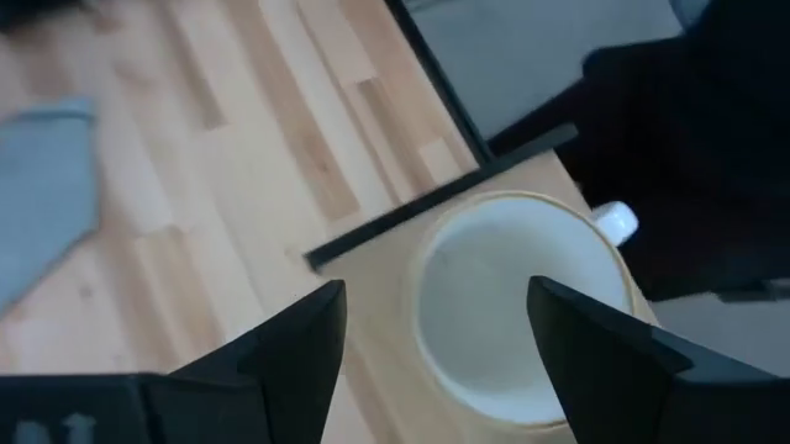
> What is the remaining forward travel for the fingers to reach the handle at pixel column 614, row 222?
3 inches
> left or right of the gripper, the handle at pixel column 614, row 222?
right
